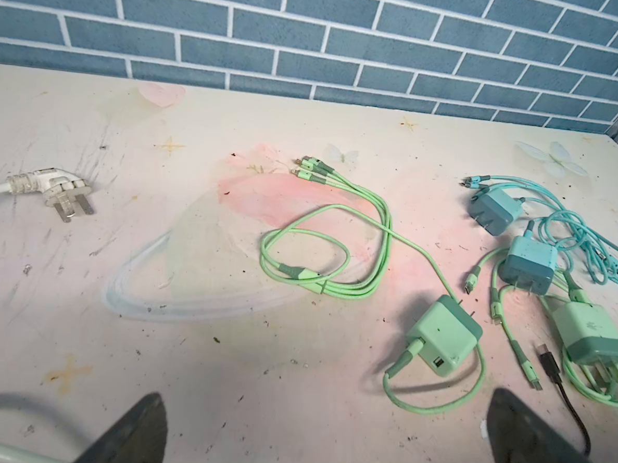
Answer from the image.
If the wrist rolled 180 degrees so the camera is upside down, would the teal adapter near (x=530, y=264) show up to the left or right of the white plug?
left

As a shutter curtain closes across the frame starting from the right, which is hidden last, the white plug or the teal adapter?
the white plug

